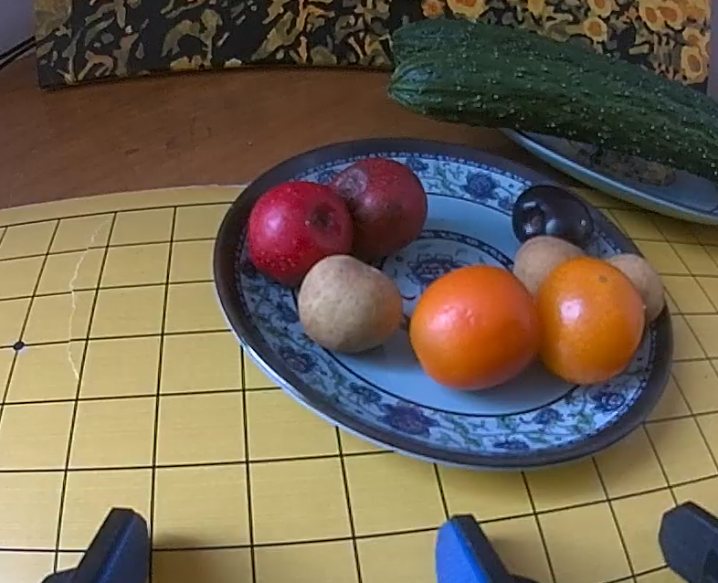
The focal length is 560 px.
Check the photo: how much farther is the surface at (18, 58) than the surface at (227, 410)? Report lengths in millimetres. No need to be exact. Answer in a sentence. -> That's about 213 millimeters.
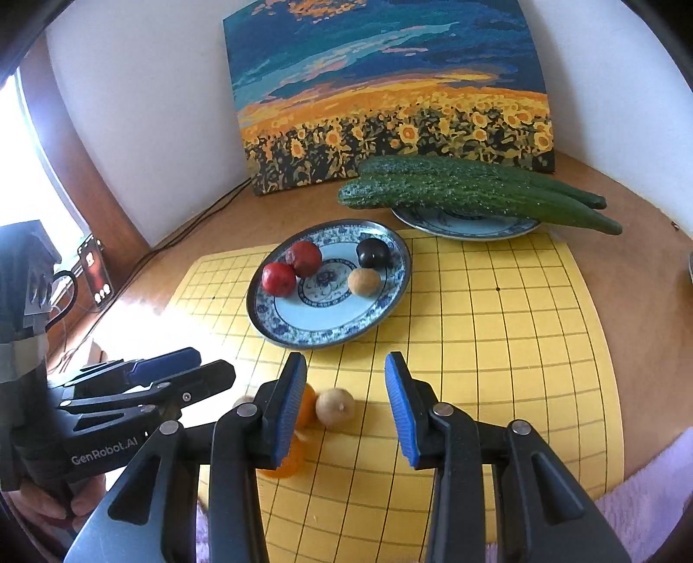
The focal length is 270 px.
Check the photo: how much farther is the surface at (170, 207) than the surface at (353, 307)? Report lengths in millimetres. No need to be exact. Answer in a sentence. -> That's about 249 millimeters.
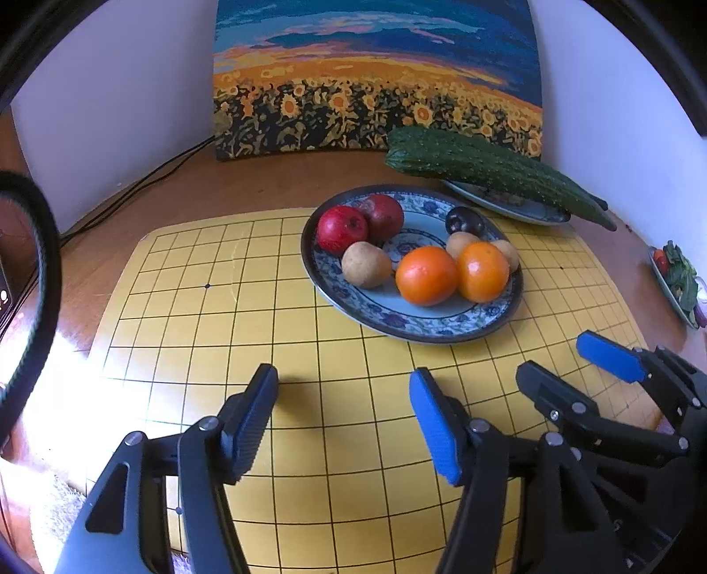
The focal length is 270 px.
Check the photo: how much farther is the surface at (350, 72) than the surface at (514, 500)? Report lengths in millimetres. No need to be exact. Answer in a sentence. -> That's about 168 millimeters.
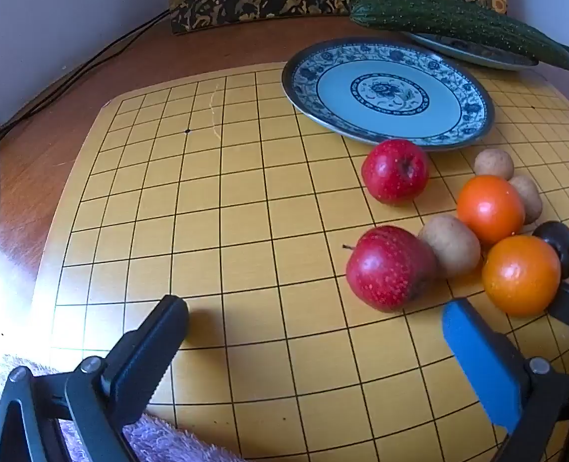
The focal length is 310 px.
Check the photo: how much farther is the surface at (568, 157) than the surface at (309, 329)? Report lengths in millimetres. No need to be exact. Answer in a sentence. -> That's about 38 millimeters.
